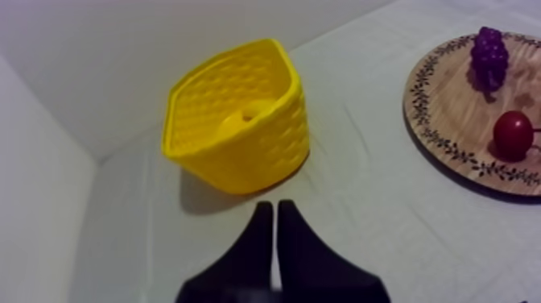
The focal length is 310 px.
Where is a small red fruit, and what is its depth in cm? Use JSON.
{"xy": [513, 132], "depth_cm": 25.2}
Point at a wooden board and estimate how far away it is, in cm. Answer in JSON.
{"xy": [451, 121], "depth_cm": 34.4}
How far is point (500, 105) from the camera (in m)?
0.324
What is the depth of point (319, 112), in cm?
48.9
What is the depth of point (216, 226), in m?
0.408
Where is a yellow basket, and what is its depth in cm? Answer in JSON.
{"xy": [241, 154], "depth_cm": 35.0}
